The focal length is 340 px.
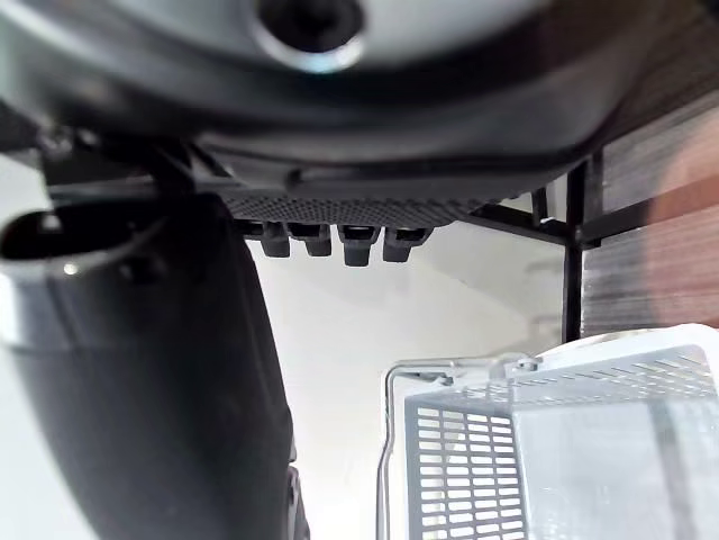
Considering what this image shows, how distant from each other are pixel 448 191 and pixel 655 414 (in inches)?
18.53

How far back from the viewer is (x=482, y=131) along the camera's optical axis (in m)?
0.052

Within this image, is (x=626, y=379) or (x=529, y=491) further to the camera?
(x=529, y=491)

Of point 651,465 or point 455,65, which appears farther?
point 651,465

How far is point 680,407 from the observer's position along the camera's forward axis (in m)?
0.365

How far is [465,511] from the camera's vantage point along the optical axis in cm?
41.9

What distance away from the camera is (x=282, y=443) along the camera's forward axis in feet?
0.274

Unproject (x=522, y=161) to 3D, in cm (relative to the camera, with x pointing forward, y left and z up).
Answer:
(5.8, -2.7, 1.9)

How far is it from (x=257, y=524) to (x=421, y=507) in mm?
392

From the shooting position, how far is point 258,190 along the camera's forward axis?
6.2 centimetres

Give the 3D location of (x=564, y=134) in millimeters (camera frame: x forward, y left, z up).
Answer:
(55, -32, 23)

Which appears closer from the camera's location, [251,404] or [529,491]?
[251,404]

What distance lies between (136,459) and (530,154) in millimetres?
85

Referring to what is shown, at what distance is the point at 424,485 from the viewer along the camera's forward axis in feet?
1.342

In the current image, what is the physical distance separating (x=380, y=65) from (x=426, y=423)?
43.8 cm

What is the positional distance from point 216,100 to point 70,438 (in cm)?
5.9

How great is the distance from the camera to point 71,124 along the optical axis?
0.048m

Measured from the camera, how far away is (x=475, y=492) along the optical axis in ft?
1.418

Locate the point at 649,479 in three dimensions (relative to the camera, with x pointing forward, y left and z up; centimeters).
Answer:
(37.4, -31.9, -22.9)

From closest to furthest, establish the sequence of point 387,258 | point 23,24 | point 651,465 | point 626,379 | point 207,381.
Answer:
point 23,24
point 207,381
point 387,258
point 626,379
point 651,465

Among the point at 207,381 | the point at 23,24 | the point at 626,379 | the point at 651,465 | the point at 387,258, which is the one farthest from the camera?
the point at 651,465

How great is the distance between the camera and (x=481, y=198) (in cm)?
6.7

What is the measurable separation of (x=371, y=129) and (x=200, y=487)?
0.236 ft
